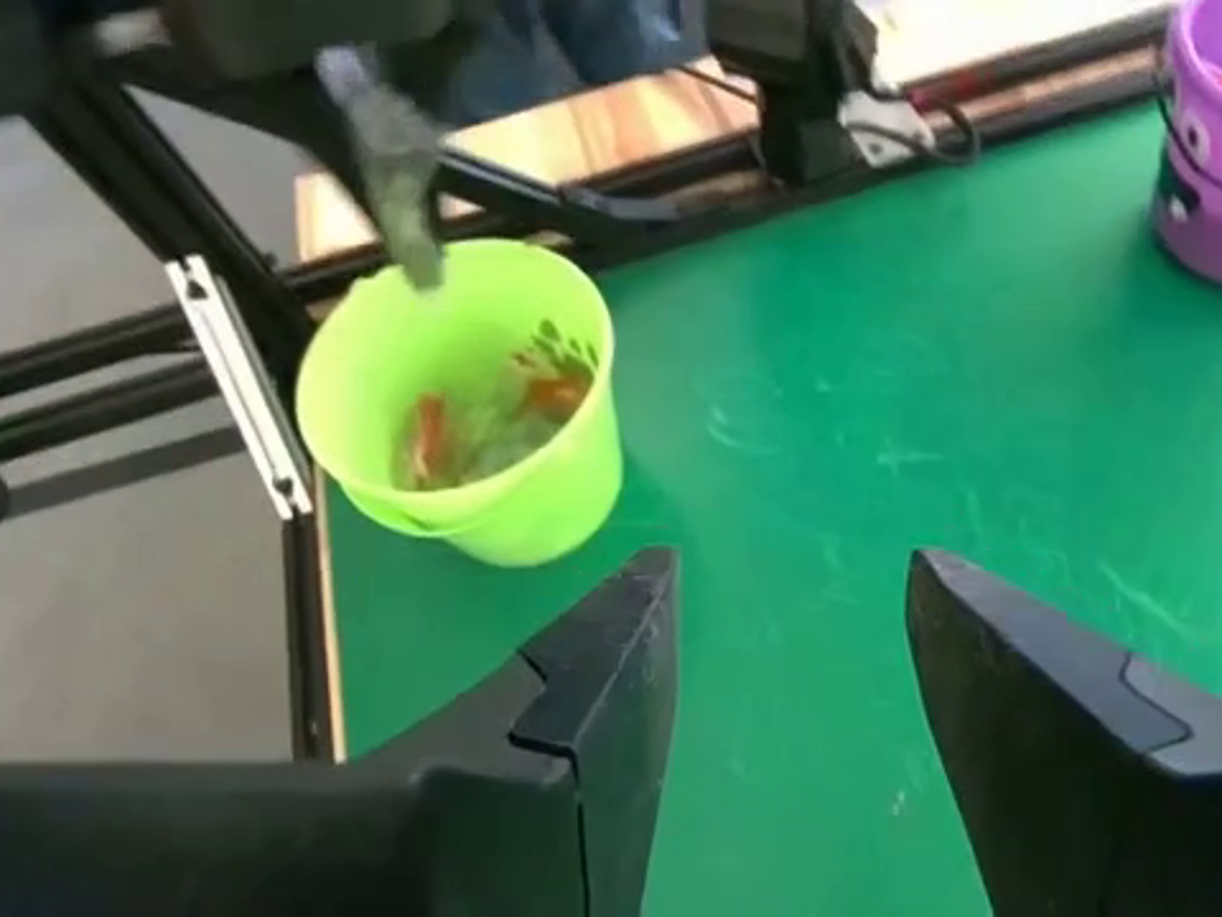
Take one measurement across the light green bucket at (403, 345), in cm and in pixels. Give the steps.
Actual size: about 14.2 cm
Edge pixels: (300, 416), (610, 395)
Size in the image = sqrt((610 - 300)^2 + (416 - 395)^2) = 311 px
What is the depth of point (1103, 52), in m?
0.600
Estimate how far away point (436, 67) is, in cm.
22.9
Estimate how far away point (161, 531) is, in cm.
148.6
